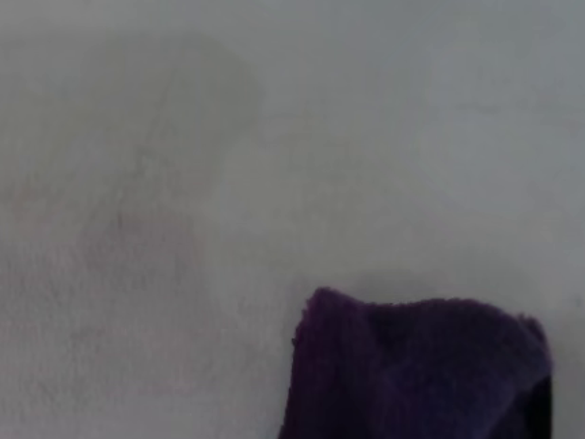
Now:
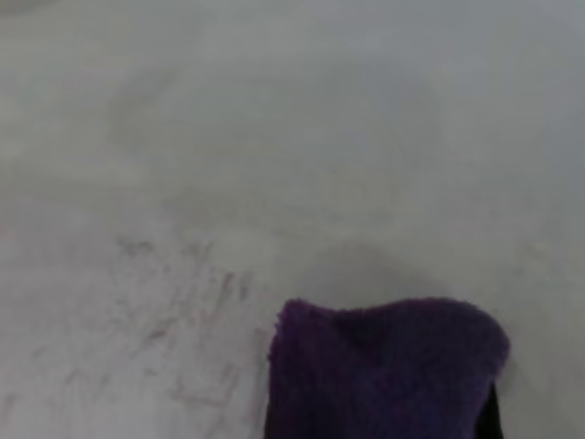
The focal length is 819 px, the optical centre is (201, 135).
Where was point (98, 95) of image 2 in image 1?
out of view
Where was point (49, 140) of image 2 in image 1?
out of view
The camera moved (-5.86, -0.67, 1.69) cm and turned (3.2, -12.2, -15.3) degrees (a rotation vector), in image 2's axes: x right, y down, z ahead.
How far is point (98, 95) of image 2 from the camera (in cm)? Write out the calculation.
In image 1: out of view, so can't triangulate
Depth by eye ≈ 27.4 cm
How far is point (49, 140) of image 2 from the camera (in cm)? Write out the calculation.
In image 1: out of view, so can't triangulate
Depth by eye ≈ 26.5 cm
